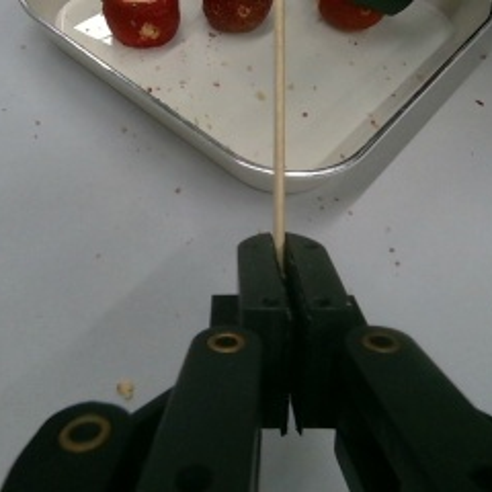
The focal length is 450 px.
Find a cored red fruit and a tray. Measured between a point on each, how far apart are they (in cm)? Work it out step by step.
Cored red fruit: at (142, 21), depth: about 16.4 cm
Tray: at (372, 78), depth: about 17.5 cm
Gap across the image: about 9.0 cm
Depth gap = 17.5 - 16.4 = 1.1 cm
Total distance = sqrt(gap across the image^2 + depth gap^2) = sqrt(9.0^2 + 1.1^2) = 9.1 cm
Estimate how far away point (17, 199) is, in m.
0.14
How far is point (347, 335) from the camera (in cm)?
7.2
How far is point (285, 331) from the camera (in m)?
0.08
